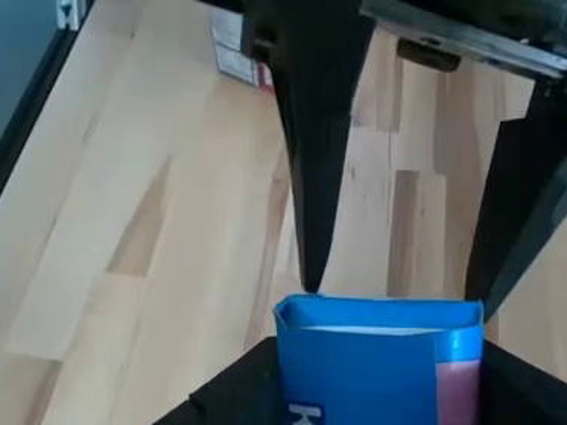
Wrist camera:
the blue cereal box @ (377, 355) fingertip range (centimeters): 2
